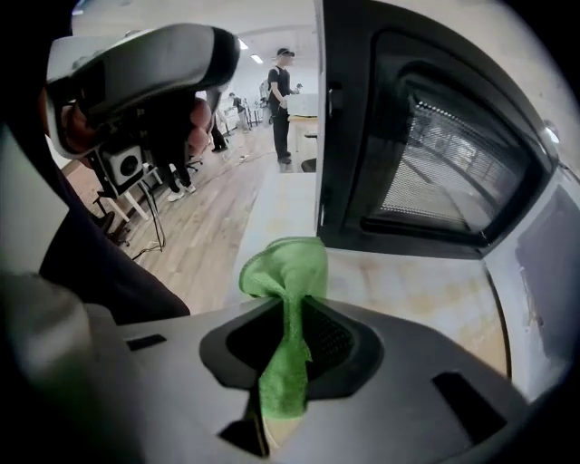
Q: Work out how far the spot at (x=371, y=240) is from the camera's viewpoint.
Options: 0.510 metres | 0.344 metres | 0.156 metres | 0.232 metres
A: 0.156 metres
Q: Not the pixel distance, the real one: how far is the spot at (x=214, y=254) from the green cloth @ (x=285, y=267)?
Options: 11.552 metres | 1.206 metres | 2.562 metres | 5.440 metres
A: 1.206 metres
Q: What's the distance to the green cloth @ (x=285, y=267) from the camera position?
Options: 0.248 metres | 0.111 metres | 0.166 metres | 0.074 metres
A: 0.111 metres
